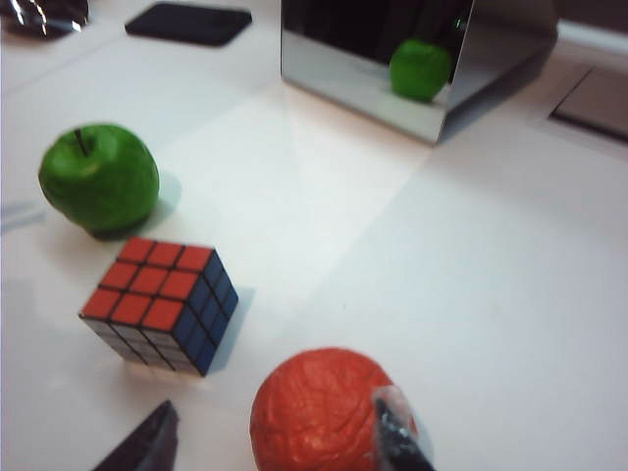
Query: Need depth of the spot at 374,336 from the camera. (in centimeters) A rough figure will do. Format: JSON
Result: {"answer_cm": 27}
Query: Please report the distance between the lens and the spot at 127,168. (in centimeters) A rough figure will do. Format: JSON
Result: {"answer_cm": 32}
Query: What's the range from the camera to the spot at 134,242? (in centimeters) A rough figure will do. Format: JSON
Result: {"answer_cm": 27}
